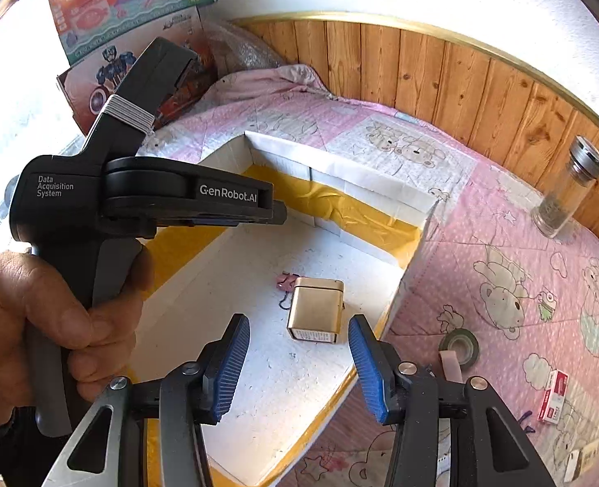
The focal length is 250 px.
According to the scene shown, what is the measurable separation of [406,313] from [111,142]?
0.285 m

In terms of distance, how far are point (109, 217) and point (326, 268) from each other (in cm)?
24.5

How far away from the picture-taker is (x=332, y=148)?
1.407 feet

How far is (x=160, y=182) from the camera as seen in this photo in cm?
7.7

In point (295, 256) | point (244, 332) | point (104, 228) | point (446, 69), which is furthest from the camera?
point (446, 69)

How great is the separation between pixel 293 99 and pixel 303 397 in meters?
0.615

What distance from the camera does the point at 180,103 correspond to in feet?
2.003

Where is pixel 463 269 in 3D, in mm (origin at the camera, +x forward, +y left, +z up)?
(270, -207, -31)

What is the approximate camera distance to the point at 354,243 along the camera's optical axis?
298 mm

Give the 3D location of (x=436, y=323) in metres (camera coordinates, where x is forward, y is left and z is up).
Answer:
(0.238, -0.151, -0.086)

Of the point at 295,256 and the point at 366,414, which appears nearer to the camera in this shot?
the point at 366,414

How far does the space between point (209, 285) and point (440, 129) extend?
1.753 feet

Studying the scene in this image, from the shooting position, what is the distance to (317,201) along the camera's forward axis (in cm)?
28.2

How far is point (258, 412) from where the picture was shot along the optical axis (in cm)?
20.6

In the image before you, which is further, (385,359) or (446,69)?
(446,69)

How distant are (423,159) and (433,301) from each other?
0.871 feet

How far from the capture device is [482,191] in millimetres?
343

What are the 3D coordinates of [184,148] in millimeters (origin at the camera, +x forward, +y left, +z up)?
(496, 257, 216)

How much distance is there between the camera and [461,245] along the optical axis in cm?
29.0

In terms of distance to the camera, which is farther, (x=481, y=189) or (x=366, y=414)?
(x=481, y=189)

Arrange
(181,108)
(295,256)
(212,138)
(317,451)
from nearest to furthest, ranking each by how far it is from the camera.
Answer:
(317,451), (295,256), (212,138), (181,108)

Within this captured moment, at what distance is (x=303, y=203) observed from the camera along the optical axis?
30.2 centimetres

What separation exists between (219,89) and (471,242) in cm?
69.3
